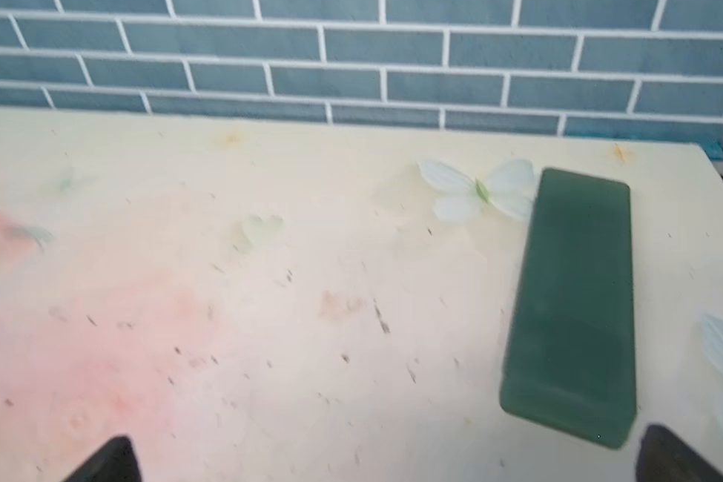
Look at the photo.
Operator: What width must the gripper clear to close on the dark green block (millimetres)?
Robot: about 68 mm
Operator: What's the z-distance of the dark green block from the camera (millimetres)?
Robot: about 278 mm
